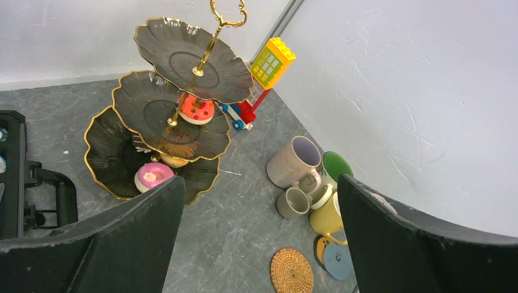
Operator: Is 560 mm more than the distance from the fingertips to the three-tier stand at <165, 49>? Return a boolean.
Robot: True
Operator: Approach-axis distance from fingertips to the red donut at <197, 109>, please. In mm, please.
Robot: 267 mm
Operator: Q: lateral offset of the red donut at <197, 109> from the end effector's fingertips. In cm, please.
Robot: Left: 11.2 cm
